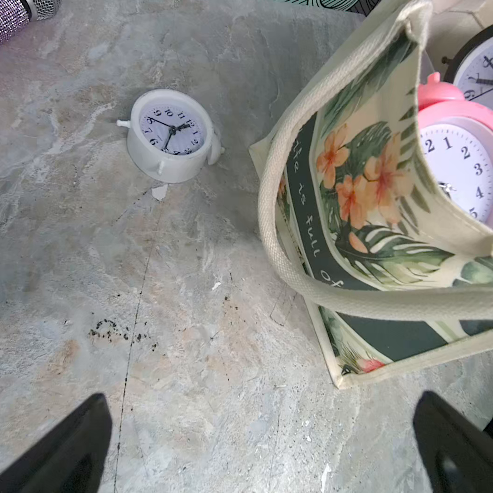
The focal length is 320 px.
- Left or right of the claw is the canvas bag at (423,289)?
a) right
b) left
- a) right
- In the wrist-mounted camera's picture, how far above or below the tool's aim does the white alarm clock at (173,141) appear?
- up 1.0 centimetres
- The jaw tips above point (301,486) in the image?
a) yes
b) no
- a) yes
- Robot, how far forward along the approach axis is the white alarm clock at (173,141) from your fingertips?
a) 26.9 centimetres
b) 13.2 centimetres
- a) 26.9 centimetres
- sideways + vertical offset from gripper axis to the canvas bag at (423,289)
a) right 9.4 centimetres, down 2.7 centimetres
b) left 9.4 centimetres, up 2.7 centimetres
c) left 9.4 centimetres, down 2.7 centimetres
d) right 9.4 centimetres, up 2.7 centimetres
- a) right 9.4 centimetres, down 2.7 centimetres
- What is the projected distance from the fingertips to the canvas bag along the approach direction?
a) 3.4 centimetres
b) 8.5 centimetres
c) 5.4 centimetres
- b) 8.5 centimetres
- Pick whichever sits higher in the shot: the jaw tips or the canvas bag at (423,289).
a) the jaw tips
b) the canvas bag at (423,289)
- b) the canvas bag at (423,289)
